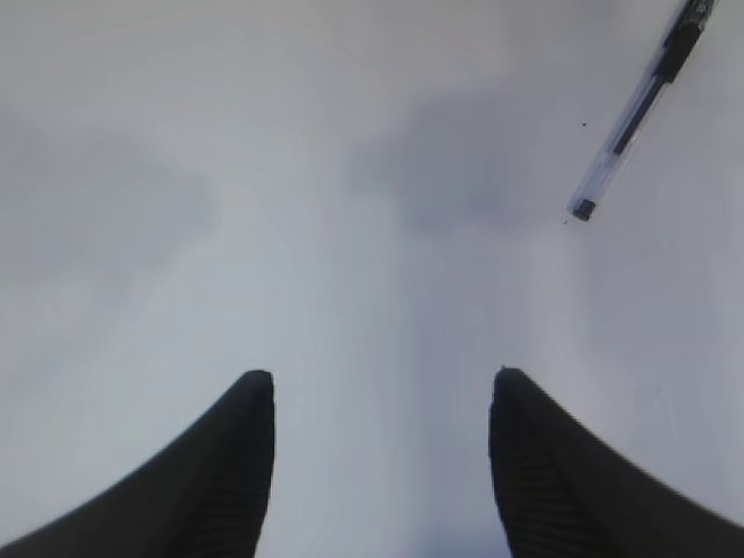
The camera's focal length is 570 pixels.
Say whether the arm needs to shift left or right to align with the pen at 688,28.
Right
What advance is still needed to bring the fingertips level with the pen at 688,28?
0.216 m
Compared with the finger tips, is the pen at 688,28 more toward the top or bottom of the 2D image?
Top
